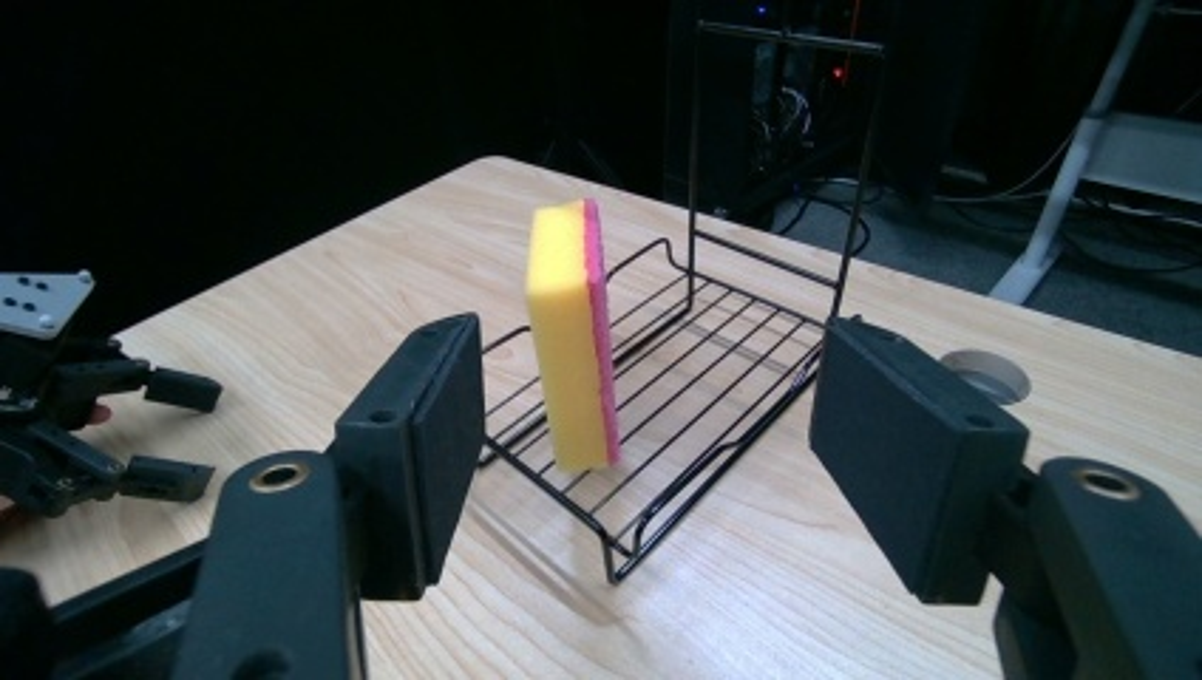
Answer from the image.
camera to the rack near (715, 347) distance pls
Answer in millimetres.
Around 414 millimetres.
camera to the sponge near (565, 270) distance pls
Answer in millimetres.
Around 233 millimetres.
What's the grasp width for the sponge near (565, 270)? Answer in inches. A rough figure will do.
Roughly 1 inch.
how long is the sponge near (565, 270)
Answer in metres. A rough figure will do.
close to 0.12 metres
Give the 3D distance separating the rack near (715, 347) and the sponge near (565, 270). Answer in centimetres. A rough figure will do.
Straight line: 20 centimetres.
